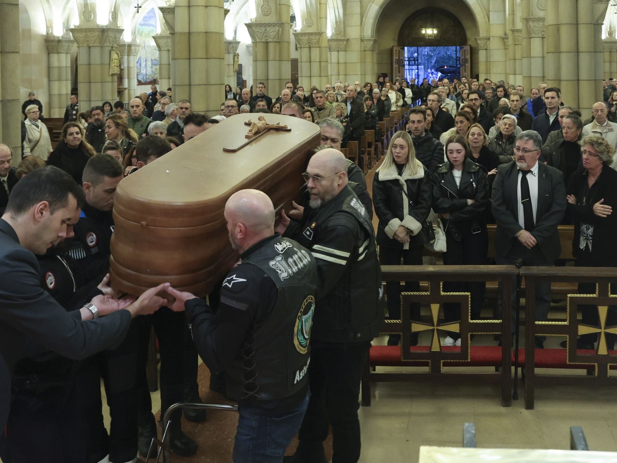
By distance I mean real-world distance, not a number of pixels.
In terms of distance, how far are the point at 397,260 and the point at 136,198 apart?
3382mm

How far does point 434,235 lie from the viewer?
21.2 feet

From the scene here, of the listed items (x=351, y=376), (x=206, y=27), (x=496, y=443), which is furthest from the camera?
(x=206, y=27)

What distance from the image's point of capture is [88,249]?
158 inches

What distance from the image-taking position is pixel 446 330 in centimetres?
551

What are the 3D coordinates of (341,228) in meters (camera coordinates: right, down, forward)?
(0.15, -0.01, 3.79)

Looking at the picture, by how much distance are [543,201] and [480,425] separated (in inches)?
74.2

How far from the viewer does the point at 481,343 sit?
21.2 ft

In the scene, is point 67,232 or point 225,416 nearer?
point 67,232

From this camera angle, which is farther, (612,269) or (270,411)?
(612,269)

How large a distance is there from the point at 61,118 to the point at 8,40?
48.4ft

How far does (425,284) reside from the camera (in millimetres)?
7268

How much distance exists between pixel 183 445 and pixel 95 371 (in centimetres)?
102

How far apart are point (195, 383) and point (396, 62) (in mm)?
33052

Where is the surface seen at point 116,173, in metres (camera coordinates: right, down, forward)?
(-0.98, -0.30, 4.12)

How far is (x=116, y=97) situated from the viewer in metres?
23.9

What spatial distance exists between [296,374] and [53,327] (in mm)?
1014

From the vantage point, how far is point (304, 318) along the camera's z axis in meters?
3.43

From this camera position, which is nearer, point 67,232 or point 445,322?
point 67,232

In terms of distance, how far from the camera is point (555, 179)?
6059 millimetres

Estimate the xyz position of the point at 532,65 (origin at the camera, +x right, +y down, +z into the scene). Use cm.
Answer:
(530, -394, 1911)

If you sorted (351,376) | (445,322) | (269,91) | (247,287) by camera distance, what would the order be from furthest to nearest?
(269,91), (445,322), (351,376), (247,287)

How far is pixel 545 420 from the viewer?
509 cm
